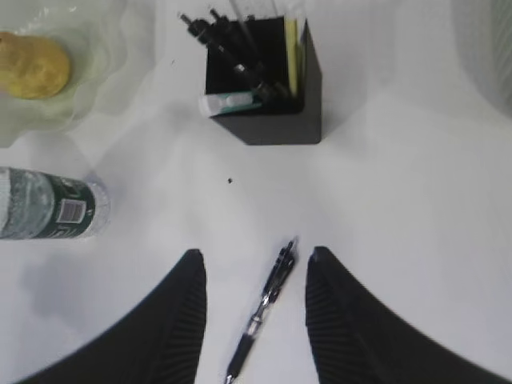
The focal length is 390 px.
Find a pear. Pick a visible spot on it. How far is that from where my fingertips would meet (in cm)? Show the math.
Where the fingertips would meet: at (253, 259), depth ≈ 12.1 cm
Pear: at (33, 65), depth ≈ 39.7 cm
Ahead = object depth − fingertip depth = 39.7 − 12.1 = 27.6 cm
Right of the fingertips ≈ -22.4 cm
Down from the fingertips ≈ -13.7 cm
Distance = √(ahead² + right² + down²) = √(27.6² + (-22.4)² + (-13.7)²) = 38.1 cm
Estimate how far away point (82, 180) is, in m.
0.428
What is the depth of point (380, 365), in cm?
6.3
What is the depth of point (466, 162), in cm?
32.9
